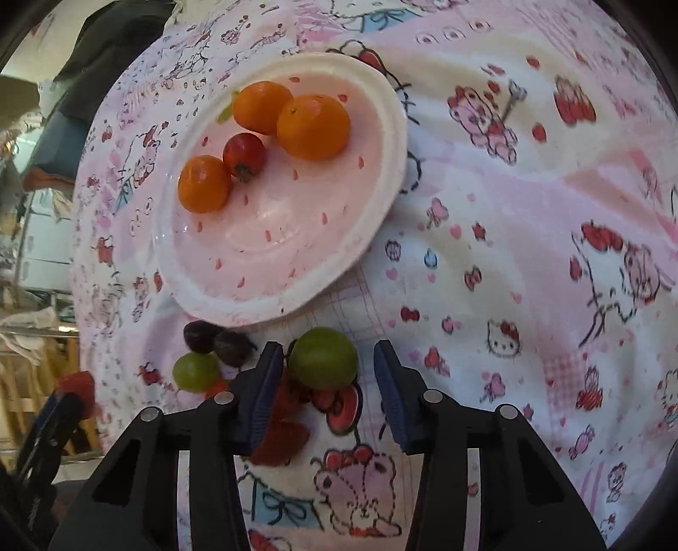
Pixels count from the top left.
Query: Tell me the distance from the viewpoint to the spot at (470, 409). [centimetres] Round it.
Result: That's 7 cm.
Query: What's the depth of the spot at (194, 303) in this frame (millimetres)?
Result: 149 mm from the camera.
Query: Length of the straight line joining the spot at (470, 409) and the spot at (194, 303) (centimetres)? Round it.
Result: Somewhere around 16 cm.
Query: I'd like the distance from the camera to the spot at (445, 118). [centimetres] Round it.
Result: Looks like 11 cm.
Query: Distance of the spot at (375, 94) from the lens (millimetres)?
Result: I'd say 119 mm.
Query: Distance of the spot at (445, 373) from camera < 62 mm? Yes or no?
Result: no
